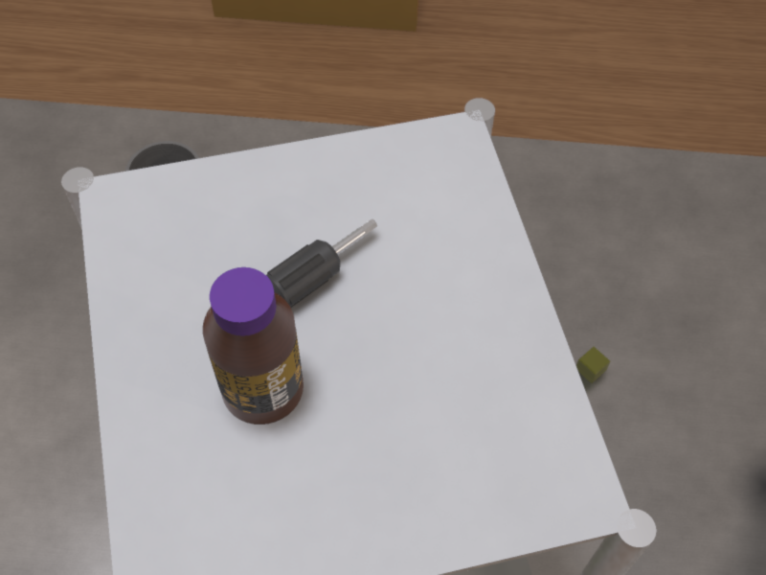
Prompt: Is it the bottle at [253, 347] or the surface at [667, 127] that's farther from the camera?
Response: the surface at [667, 127]

Prompt: Which is more close to camera, the block at [593, 364] or the surface at [204, 163]?
Response: the surface at [204, 163]

Prompt: What depth does the camera see the surface at [487, 442] at (millimeters)?
Response: about 523 mm

Prompt: Judge whether the screwdriver at [312, 265] lies more than 1000 mm away from the camera.
Response: no

Prompt: Estimate the camera's range to the surface at [138, 166]. (in millimeters)
Response: about 852 mm

